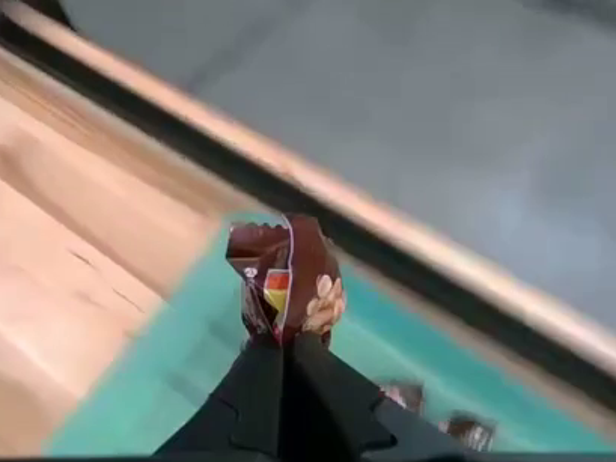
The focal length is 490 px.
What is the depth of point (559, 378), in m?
0.272
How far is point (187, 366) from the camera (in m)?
0.312
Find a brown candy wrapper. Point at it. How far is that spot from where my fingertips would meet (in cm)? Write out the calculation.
Where the fingertips would meet: at (292, 354), depth ≈ 10.9 cm
Brown candy wrapper: at (282, 258), depth ≈ 10.8 cm
Forward = object depth - fingertip depth = 10.8 - 10.9 = -0.1 cm
Right of the fingertips ≈ -0.2 cm
Down from the fingertips ≈ -2.1 cm
Distance = sqrt(forward^2 + right^2 + down^2) = sqrt((-0.1)^2 + (-0.2)^2 + (-2.1)^2) = 2.1 cm
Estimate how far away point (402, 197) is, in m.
1.225
